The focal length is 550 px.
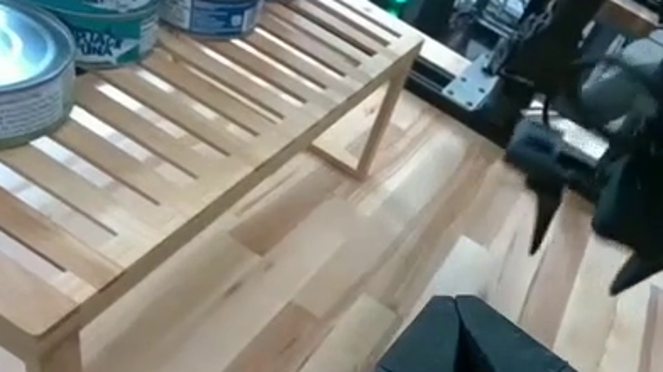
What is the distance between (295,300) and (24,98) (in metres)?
0.258

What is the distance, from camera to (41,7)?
31.1 cm

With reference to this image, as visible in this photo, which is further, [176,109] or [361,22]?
[361,22]

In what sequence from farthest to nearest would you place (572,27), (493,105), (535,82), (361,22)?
(493,105), (535,82), (572,27), (361,22)

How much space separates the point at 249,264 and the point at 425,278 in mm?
165

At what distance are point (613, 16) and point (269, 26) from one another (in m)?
1.445

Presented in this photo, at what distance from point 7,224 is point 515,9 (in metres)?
2.882

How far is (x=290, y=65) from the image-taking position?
39.9 centimetres

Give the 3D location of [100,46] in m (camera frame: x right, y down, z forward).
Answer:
(-0.125, -0.076, 0.328)

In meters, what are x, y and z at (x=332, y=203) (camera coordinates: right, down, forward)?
(0.003, 0.019, 0.562)

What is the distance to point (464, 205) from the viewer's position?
615 millimetres

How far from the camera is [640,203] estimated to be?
293mm

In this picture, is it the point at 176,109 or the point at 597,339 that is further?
the point at 597,339

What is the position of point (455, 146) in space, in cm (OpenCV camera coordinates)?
(16.2, -5.1, 70.1)

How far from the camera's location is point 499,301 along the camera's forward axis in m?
0.517

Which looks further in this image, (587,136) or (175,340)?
(587,136)

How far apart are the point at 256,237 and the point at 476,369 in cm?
43.6

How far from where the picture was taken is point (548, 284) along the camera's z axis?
0.554 metres

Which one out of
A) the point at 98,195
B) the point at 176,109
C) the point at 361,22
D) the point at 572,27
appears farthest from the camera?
the point at 572,27

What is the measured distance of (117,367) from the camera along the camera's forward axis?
386 millimetres

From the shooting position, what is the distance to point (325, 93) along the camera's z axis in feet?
1.262

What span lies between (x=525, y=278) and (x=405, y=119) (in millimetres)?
268

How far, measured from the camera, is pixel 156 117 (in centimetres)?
32.2
